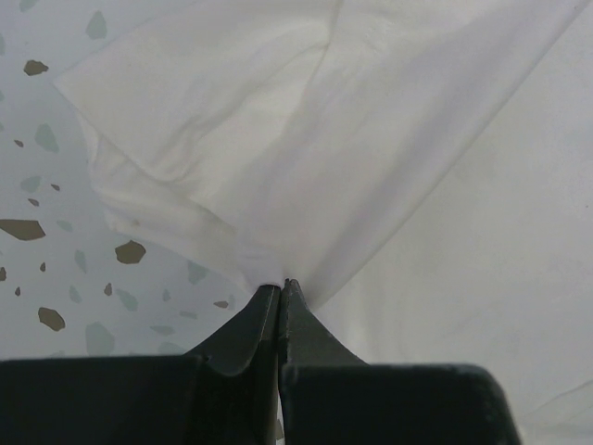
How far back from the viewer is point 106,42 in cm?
17.9

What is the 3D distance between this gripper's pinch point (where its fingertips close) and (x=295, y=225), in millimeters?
59

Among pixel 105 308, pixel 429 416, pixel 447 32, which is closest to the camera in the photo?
pixel 429 416

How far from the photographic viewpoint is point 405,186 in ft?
0.623

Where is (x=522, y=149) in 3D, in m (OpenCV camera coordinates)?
(0.112, -0.039, 0.183)

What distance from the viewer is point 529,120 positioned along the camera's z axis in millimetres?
179

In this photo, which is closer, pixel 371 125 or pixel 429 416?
pixel 429 416

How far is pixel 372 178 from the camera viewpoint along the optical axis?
18.9cm

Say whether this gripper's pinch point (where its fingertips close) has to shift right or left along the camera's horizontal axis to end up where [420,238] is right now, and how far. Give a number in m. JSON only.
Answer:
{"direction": "right", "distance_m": 0.074}

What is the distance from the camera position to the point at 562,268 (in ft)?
0.658

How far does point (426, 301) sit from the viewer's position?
0.693 feet

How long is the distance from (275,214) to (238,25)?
3.76 inches

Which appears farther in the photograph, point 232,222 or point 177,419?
point 232,222

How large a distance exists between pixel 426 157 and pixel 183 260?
0.148 m

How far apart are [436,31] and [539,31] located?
0.152 feet

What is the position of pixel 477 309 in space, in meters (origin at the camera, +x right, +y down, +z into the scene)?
(0.103, 0.049, 0.211)

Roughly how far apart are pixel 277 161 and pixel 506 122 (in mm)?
118

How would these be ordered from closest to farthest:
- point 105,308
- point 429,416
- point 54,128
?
point 429,416, point 54,128, point 105,308

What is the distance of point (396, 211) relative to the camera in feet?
0.638

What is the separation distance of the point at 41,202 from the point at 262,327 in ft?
0.612

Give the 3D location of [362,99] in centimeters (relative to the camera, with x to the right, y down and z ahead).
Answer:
(3.0, -6.2, 17.9)

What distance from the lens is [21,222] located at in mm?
211

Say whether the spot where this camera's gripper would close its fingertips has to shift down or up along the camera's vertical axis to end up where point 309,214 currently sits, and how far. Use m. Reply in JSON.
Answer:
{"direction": "up", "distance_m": 0.030}

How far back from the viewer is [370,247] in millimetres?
202

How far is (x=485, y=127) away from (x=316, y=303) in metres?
0.132

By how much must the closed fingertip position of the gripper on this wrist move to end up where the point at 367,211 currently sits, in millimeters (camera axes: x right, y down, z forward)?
(43, -32, 48)

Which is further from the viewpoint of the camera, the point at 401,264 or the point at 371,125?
the point at 401,264
